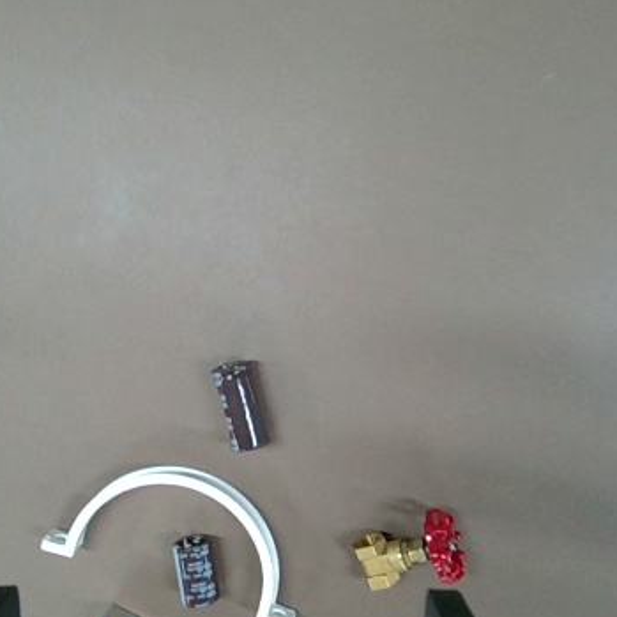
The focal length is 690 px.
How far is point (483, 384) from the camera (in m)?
0.486
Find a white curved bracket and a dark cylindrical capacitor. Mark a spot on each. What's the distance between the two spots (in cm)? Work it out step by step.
White curved bracket: at (273, 616), depth ≈ 50.7 cm
Dark cylindrical capacitor: at (234, 382), depth ≈ 48.5 cm
Offset in the image plane ≈ 17.6 cm
Depth offset = 50.7 - 48.5 = 2.2 cm
Distance = sqrt(offset in the image plane^2 + depth offset^2) = sqrt(17.6^2 + 2.2^2) = 17.7 cm
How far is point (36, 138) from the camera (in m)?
0.500
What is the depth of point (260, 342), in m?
0.501
